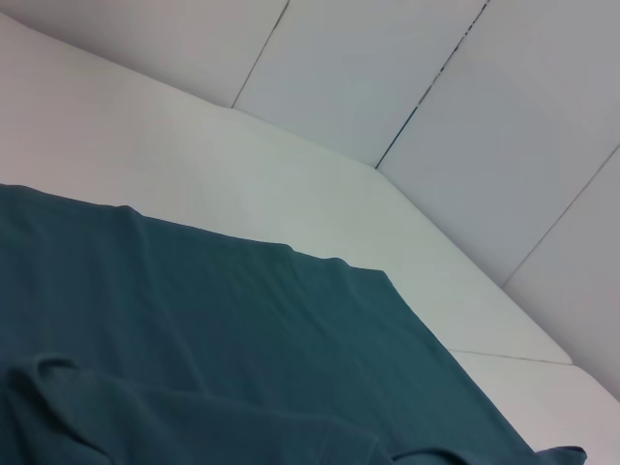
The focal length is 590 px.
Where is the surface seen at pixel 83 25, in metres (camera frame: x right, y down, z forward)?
(-0.309, -0.297, 0.838)

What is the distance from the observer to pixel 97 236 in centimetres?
46.4

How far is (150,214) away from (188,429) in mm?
250

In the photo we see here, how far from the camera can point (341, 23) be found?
103.0cm

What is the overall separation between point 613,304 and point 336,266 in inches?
19.53

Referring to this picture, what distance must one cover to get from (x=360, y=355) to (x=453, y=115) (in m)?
0.76

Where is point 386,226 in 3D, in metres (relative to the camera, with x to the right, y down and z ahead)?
(0.132, -0.017, 0.948)

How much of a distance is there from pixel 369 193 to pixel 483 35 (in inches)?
15.17

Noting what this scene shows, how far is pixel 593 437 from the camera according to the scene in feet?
2.24

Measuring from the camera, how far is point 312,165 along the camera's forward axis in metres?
1.01

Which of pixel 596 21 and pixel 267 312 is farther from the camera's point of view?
pixel 596 21

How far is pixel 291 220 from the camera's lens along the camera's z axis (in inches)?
28.87

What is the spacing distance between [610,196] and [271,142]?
54.5 centimetres

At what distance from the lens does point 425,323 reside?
2.281 ft

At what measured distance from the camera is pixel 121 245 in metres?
0.47

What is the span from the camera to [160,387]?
36.3cm

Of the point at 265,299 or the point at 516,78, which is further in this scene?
the point at 516,78

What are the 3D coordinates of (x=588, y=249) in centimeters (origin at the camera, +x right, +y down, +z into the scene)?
(45.2, 2.0, 94.6)

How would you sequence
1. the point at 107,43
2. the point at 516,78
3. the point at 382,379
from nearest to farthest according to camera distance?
the point at 382,379 < the point at 107,43 < the point at 516,78

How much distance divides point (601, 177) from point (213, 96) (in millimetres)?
641

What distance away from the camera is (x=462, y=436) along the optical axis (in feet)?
1.69

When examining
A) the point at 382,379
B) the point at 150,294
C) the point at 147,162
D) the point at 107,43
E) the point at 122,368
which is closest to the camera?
the point at 122,368

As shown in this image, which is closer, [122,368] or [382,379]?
[122,368]
